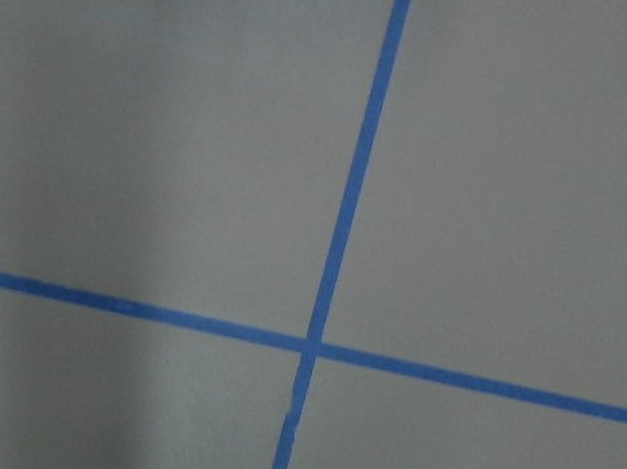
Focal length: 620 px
Tell me how far into the scene the spot at [429, 203] sits, measured from the camera. -> approximately 0.403 meters
How far does the spot at [546, 10] lie from the point of view of this shot? -> approximately 0.400 meters
Depth estimate for the spot at [158, 116], please. -> approximately 0.374 meters
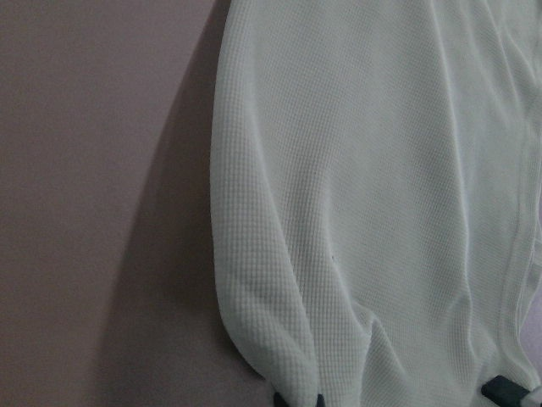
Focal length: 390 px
Tell me how far into the scene the spot at [111, 290] sits, measured from the camera. -> approximately 0.171 meters
How far does the spot at [8, 213] lie from the point of view of this shot? -> approximately 0.154 meters
Depth estimate for the spot at [334, 248], please. -> approximately 0.232 meters
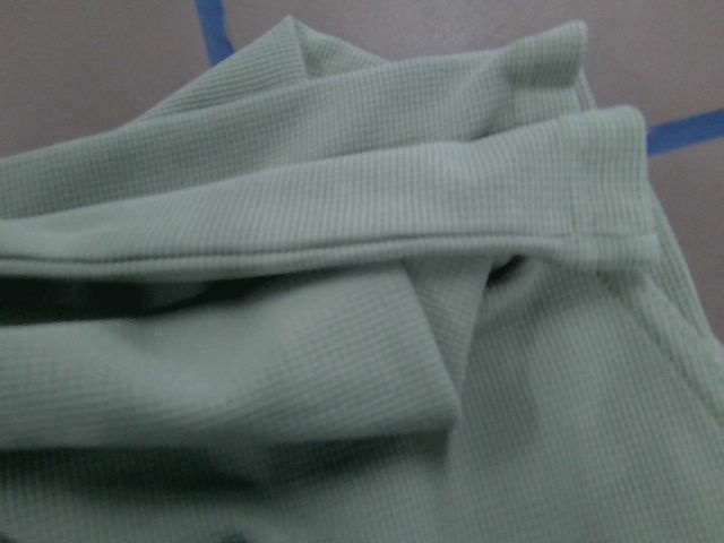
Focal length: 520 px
Tell me how far into the scene the spot at [166, 140] sits, measured from the camera. -> approximately 0.173 meters
How far does the spot at [326, 42] lie from the point of view of this shot? -> approximately 0.190 meters
Depth estimate for the spot at [690, 277], please. -> approximately 0.172 meters
